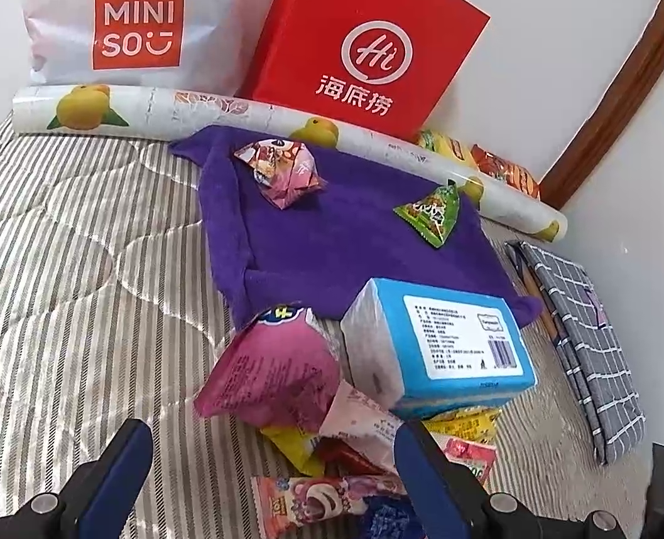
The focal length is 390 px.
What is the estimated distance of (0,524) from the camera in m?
0.045

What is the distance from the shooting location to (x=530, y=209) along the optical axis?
60.1 cm

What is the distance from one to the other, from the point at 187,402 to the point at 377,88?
404 mm

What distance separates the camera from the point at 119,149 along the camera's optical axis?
336mm

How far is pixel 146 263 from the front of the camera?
0.868 feet

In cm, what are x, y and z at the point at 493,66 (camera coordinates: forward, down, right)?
(56.3, -35.7, 28.9)

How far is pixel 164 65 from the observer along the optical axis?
1.052 feet

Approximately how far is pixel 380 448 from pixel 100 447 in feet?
0.519

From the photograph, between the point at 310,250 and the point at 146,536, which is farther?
the point at 310,250

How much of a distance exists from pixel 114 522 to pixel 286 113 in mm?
395

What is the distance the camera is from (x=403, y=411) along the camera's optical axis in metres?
0.244

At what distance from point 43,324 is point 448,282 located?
0.380m

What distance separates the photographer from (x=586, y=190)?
28.70 inches

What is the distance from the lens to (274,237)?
334 mm

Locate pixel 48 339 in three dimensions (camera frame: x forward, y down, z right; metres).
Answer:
(0.191, 0.039, -0.176)

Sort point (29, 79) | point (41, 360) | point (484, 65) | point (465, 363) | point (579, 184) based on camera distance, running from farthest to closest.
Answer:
point (579, 184), point (484, 65), point (29, 79), point (465, 363), point (41, 360)

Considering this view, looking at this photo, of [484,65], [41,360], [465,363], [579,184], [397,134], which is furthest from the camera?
[579,184]

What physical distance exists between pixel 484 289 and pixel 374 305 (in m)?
0.216

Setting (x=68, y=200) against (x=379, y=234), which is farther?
(x=379, y=234)

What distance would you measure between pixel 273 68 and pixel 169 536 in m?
0.441

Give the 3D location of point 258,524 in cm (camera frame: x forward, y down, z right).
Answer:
(17.8, 14.2, -3.7)

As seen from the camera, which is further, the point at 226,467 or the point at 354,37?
the point at 354,37

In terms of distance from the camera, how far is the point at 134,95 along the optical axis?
0.315 metres
